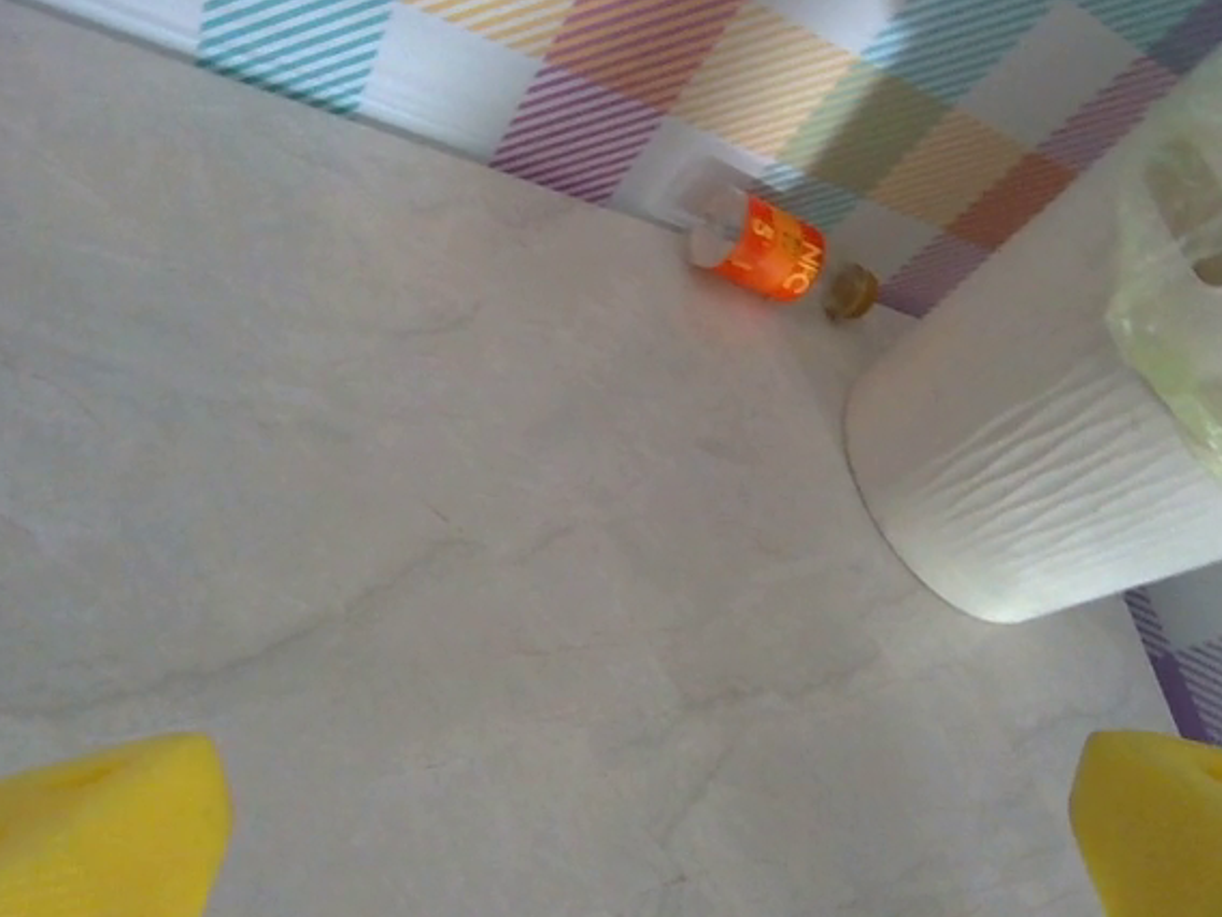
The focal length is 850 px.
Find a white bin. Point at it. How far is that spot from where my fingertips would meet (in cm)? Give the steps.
Where the fingertips would meet: at (649, 778), depth ≈ 9.3 cm
White bin: at (1020, 466), depth ≈ 48.4 cm
Ahead = object depth − fingertip depth = 48.4 − 9.3 = 39.1 cm
Right of the fingertips ≈ 21.7 cm
Down from the fingertips ≈ -3.1 cm
Distance = √(ahead² + right² + down²) = √(39.1² + 21.7² + (-3.1)²) = 44.8 cm
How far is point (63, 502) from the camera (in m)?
0.322
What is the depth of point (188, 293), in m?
0.391
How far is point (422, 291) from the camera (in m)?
0.466
